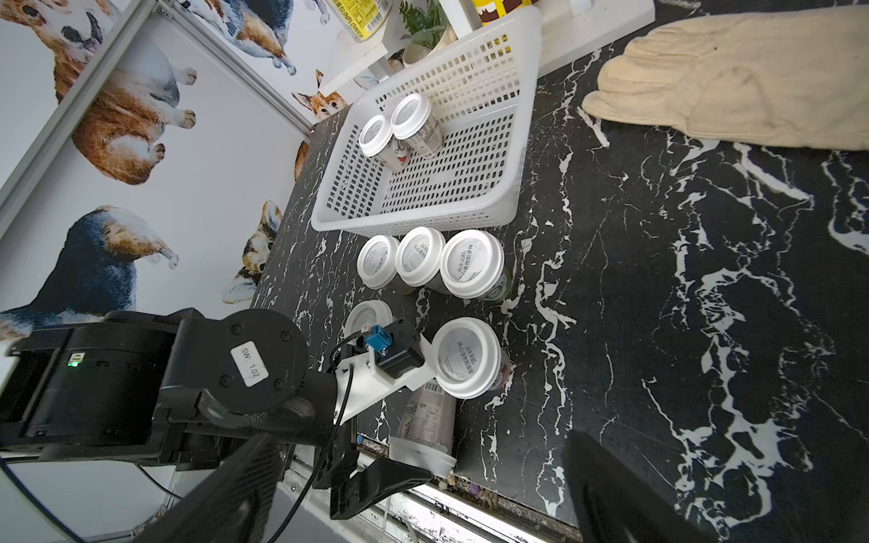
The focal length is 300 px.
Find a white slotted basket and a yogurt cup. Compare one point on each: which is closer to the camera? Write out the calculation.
White slotted basket: at (456, 191), depth ≈ 46.8 cm
Yogurt cup: at (375, 263), depth ≈ 42.1 cm
Depths: 42.1 < 46.8
Answer: yogurt cup
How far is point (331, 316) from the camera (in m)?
0.55
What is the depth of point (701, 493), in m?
0.22
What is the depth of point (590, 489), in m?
0.09
